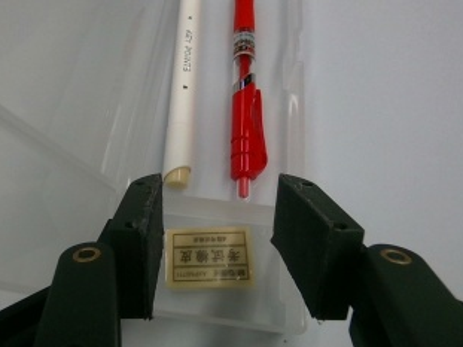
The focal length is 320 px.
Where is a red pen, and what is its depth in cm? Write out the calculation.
Position in the image: (244, 112)
Edges: (232, 99), (261, 99)
Span in pixels = 261 − 232 = 29 px
Actual span ≈ 1.5 cm
Depth = focal length × actual span ÷ span in pixels = 320 × 1.5 ÷ 29 = 16.6 cm
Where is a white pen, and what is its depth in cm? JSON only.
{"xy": [183, 90], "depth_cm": 15.6}
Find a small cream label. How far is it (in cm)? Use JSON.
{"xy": [209, 258], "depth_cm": 11.9}
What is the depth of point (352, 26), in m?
0.188
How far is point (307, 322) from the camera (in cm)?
12.3
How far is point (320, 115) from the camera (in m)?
0.163
